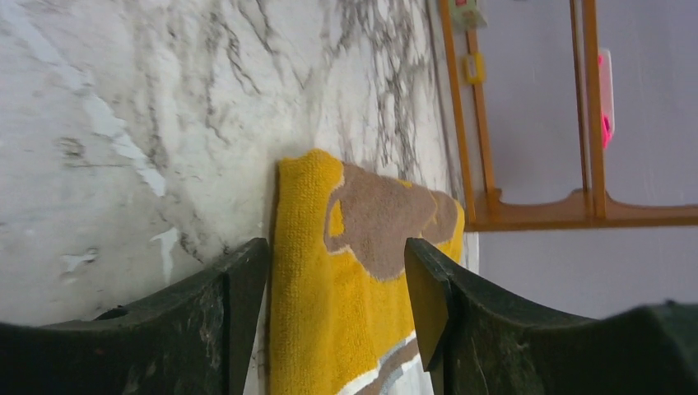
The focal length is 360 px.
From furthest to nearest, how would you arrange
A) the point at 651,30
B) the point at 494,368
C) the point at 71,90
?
1. the point at 651,30
2. the point at 71,90
3. the point at 494,368

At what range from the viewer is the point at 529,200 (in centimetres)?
56.8

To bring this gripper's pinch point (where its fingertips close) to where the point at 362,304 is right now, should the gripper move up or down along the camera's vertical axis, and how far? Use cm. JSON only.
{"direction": "down", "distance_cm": 4.0}

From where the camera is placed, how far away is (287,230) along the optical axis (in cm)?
15.3

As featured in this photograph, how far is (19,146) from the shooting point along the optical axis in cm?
8.6

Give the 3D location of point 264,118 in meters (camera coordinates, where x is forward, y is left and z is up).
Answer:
(0.163, 0.040, 0.037)

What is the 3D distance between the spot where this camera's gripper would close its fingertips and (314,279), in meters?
0.023

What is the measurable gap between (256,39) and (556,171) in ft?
1.741

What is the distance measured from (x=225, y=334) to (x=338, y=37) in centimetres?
19.4

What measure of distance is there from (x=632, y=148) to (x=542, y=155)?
0.116 metres

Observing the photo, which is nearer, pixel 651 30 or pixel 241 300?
pixel 241 300

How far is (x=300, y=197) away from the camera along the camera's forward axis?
6.11 inches

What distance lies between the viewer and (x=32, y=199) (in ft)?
0.288

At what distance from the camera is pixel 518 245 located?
574 millimetres

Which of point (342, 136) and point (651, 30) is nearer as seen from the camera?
point (342, 136)

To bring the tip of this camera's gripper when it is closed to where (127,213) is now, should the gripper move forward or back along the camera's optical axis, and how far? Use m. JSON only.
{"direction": "back", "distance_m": 0.042}

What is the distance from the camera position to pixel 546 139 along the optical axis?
1.824 feet

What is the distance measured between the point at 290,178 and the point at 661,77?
594mm

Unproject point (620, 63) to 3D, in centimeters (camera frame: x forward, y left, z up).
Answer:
(52.1, -39.7, 20.1)

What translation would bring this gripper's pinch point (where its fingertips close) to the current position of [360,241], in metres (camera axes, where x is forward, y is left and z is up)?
(0.053, -0.012, -0.005)

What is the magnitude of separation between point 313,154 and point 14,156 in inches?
3.99

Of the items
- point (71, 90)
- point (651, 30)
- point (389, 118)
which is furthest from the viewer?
point (651, 30)

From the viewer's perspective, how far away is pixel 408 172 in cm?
32.0

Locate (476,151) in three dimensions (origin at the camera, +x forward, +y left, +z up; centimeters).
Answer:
(52.8, -18.5, 7.1)

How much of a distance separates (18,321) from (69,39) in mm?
74

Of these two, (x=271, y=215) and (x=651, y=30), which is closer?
(x=271, y=215)

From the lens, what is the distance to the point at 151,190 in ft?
0.374
